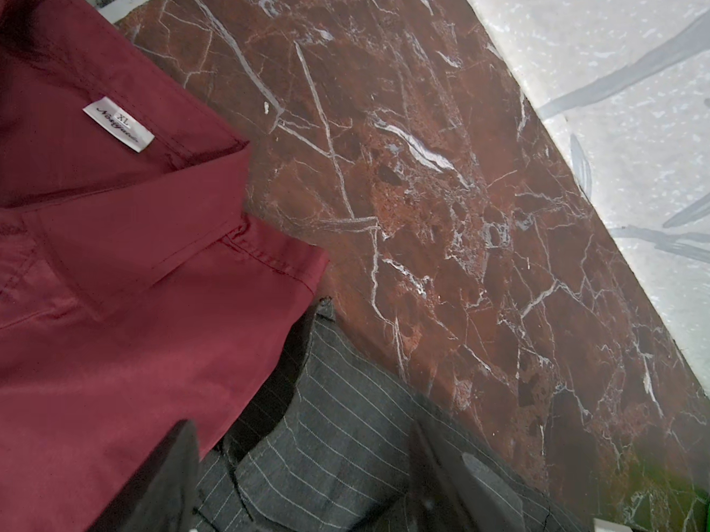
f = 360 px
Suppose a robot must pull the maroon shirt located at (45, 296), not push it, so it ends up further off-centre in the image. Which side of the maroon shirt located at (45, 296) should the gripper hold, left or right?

left

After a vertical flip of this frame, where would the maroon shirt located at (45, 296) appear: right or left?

left

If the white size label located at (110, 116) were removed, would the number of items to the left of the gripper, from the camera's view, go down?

yes

